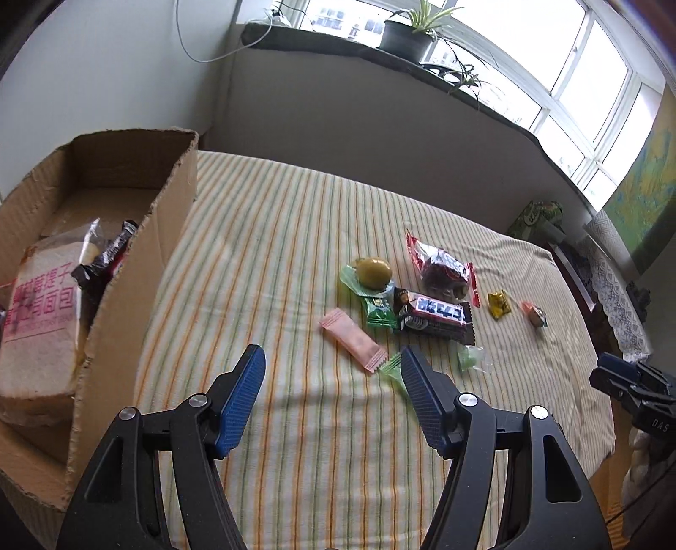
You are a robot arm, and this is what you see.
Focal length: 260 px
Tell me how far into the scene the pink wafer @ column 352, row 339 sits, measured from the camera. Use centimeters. Estimated at 16.8 centimeters.
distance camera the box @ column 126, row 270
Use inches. I'd estimate 3.4 inches.
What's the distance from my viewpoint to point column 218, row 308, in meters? Its depth is about 0.155 meters.
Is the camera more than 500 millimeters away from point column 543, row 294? No
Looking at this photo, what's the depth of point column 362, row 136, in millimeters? Roughly 626 millimeters from the viewpoint.
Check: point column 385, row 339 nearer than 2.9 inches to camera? No
